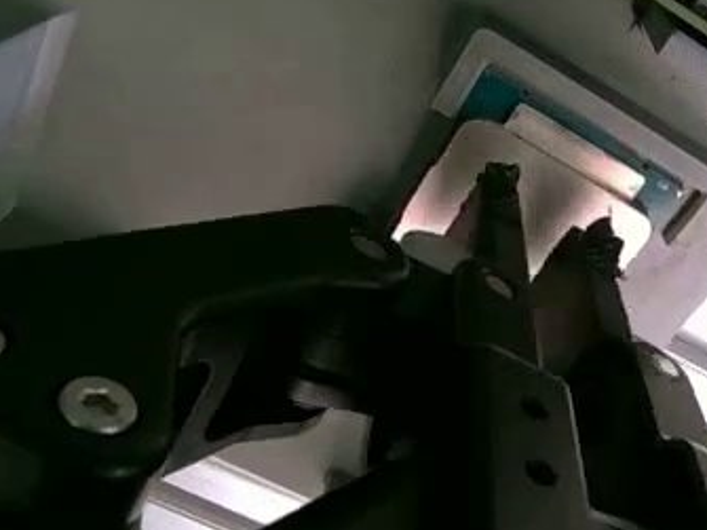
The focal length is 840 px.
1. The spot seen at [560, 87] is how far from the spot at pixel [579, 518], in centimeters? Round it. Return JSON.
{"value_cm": 9}
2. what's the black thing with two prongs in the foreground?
a robot gripper
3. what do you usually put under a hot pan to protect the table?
a trivet
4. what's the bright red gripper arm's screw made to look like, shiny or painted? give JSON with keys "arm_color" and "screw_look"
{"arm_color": "black, not bright red", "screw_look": "shiny metal"}
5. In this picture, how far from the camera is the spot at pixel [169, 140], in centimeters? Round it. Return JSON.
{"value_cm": 18}
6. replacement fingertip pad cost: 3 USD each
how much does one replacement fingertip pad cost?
3 USD
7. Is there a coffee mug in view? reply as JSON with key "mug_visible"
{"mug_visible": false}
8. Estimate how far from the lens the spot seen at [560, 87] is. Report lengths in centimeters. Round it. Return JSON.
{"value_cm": 15}
